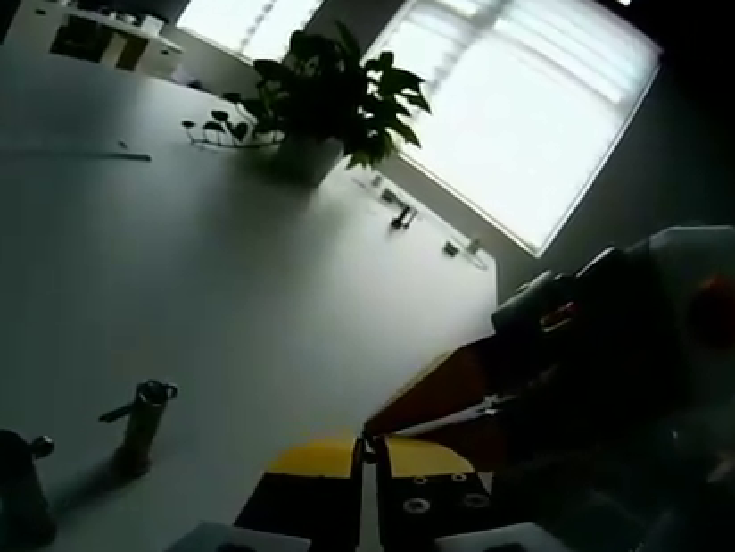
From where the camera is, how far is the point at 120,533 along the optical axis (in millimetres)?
113

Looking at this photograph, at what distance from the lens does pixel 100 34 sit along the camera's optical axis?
236.6cm

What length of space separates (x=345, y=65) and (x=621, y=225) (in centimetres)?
203.6

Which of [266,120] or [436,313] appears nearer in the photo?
[436,313]

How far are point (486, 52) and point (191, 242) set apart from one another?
2.471 m

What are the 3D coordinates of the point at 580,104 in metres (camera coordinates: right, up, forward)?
(1.361, 1.085, 1.953)

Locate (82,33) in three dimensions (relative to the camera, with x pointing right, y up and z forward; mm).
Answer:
(-2772, 2363, 2309)

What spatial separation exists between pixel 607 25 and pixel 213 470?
293.8 cm

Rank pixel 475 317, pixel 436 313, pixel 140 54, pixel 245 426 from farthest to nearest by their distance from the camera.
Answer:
pixel 140 54
pixel 475 317
pixel 436 313
pixel 245 426

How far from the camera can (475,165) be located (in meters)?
2.271

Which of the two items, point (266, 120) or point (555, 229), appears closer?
point (266, 120)

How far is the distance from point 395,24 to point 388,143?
200.4 centimetres

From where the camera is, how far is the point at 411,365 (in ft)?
1.372

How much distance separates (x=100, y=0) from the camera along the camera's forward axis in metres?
1.990

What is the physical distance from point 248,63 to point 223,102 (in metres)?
2.060

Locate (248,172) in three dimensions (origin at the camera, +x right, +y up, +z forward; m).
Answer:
(-0.218, 0.191, 0.655)

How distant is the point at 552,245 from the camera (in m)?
2.144

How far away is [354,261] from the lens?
1.949 ft

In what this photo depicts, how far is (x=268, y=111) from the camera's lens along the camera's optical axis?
700 millimetres

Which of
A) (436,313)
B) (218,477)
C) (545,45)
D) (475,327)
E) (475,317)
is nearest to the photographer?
(218,477)

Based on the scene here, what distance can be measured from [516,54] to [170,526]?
8.839ft

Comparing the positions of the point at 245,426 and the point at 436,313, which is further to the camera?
the point at 436,313

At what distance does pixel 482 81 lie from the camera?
2156mm
